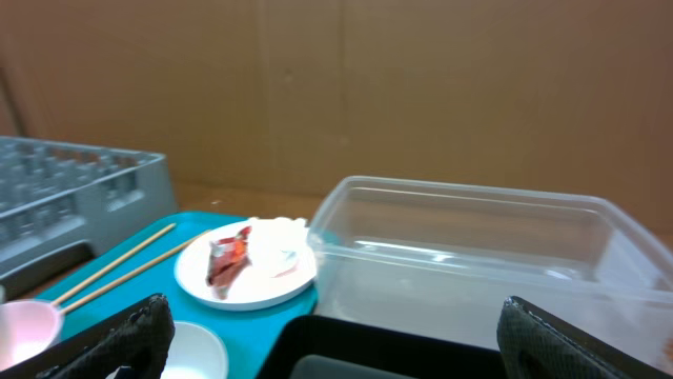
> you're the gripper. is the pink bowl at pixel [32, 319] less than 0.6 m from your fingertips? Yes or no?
yes
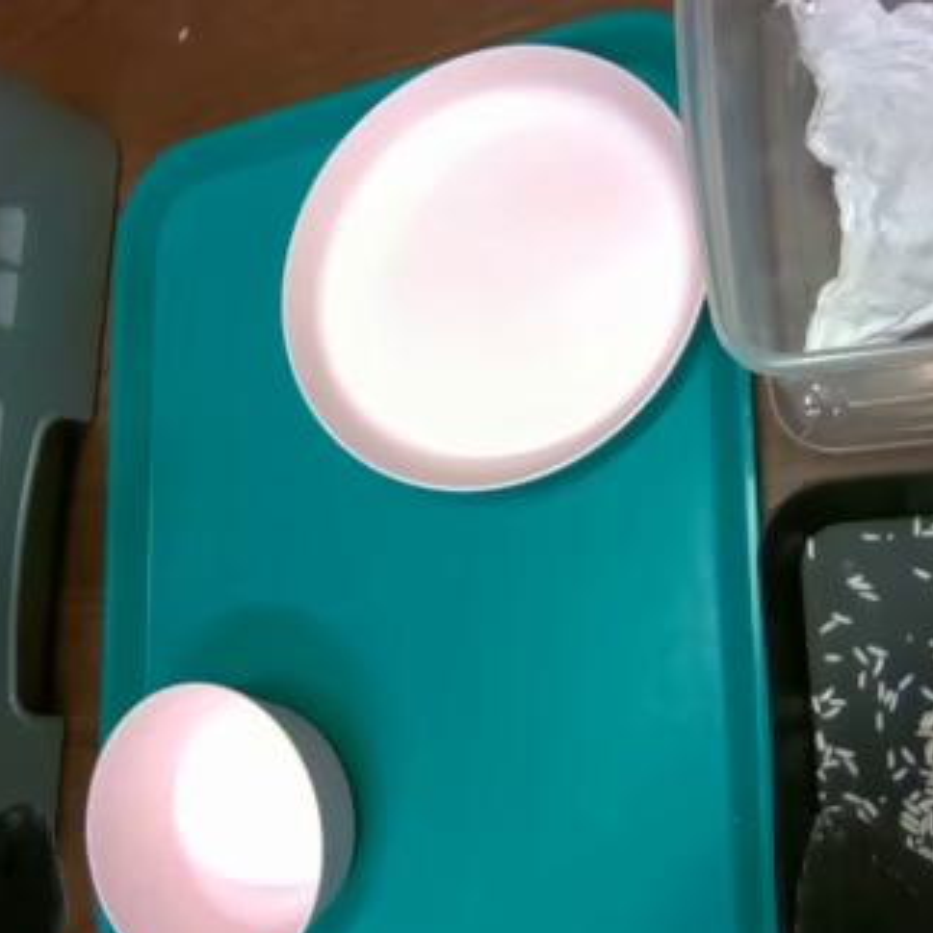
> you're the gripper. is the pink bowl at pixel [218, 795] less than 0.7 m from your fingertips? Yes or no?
yes
